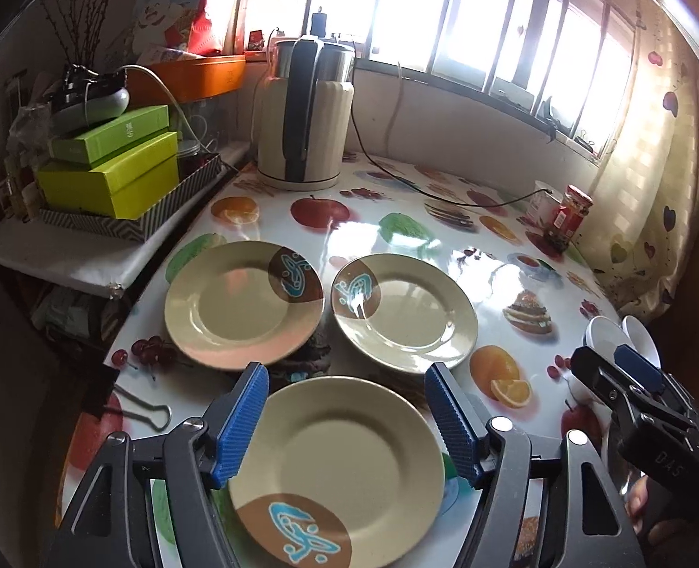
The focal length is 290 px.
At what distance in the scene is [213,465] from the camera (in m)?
0.06

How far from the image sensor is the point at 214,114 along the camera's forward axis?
1.479 feet

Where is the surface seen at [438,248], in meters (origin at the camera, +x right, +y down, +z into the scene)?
(0.123, -0.049, 0.377)

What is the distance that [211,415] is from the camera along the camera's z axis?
0.07 metres

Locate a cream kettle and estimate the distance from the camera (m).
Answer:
(304, 118), 0.296 m

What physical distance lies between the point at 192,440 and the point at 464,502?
8.10 inches

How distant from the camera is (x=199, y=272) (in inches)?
10.04

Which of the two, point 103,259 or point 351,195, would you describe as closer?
point 103,259

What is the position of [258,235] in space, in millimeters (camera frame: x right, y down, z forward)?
(-110, -59, 331)

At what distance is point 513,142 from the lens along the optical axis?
54.7 centimetres

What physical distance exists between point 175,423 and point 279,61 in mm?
443

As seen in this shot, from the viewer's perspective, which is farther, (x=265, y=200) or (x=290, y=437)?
(x=265, y=200)

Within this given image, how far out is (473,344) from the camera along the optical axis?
0.803 feet

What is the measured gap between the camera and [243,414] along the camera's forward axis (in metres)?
0.08

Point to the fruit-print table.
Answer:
(438, 242)

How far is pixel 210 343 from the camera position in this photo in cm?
21.1

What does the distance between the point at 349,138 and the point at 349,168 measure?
11.5cm

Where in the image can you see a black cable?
(435, 197)

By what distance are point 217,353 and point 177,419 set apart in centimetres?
6.4

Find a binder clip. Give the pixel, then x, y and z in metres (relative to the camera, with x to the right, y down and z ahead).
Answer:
(137, 408), at (-0.169, 0.098, 0.164)

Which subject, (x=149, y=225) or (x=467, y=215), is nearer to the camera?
(x=149, y=225)
